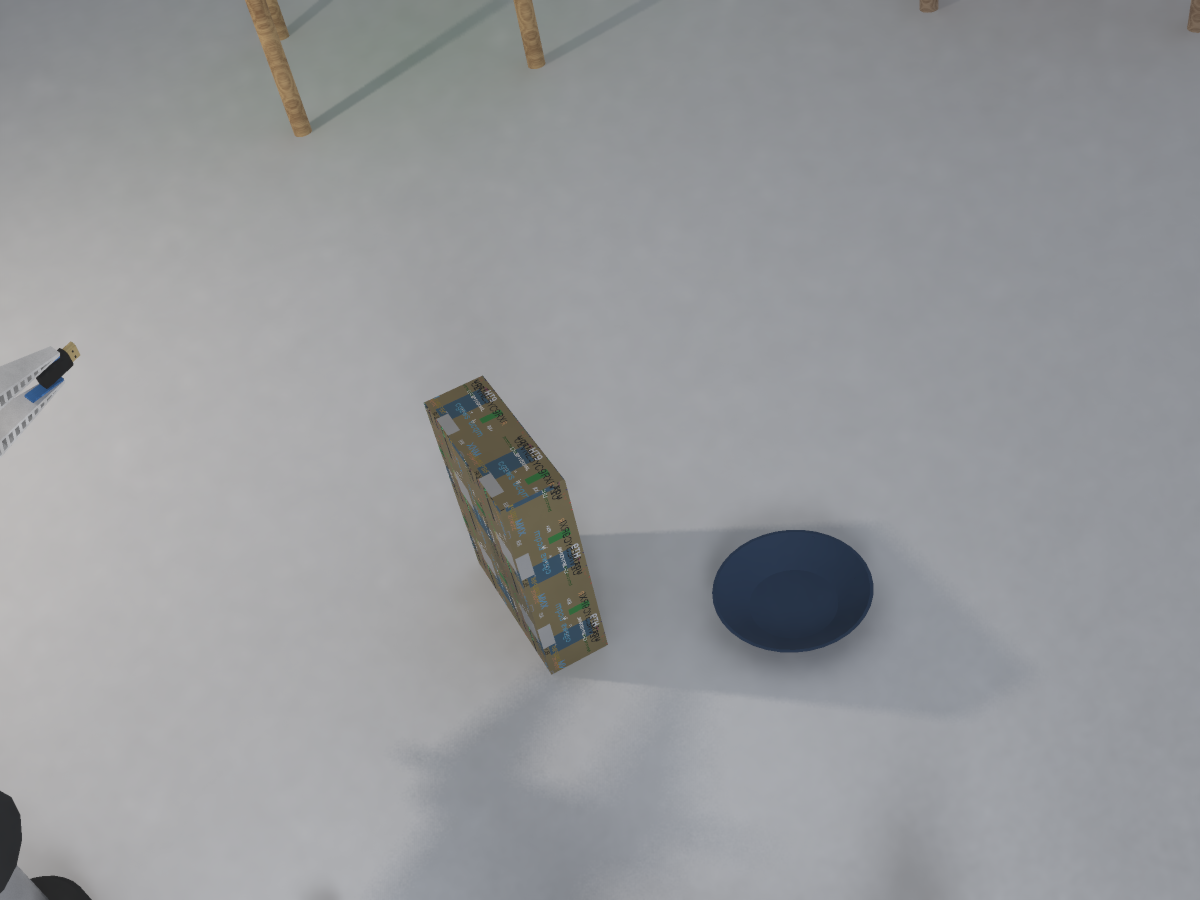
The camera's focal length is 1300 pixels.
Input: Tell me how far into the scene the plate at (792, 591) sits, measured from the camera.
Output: 1.179 meters.
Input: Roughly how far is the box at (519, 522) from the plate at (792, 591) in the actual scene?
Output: 0.289 meters.
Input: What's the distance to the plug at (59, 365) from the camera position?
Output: 1.057 meters.
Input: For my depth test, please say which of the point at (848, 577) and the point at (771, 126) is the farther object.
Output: The point at (771, 126).
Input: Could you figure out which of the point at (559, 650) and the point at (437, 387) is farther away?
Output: The point at (437, 387).
